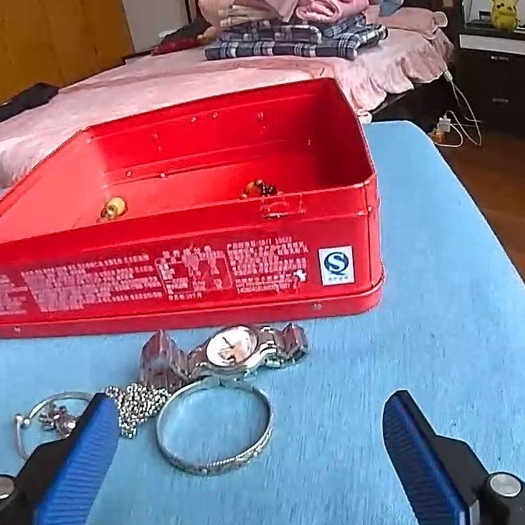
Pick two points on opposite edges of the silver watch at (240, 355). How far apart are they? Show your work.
Physical size ≈ 7.4 cm
Edge pixels: (140, 363), (307, 350)
Size in the image = √((307 − 140)² + (363 − 350)²) = 168 px
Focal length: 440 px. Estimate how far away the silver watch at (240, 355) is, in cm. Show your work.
Depth = focal length × physical size ÷ size in the image = 440 × 7.4 ÷ 168 = 19.4 cm
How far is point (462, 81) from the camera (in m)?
1.656
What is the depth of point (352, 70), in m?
1.233
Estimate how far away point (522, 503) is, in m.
0.061
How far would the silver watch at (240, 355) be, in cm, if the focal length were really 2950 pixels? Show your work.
Depth = focal length × physical size ÷ size in the image = 2950 × 7.4 ÷ 168 = 129.9 cm
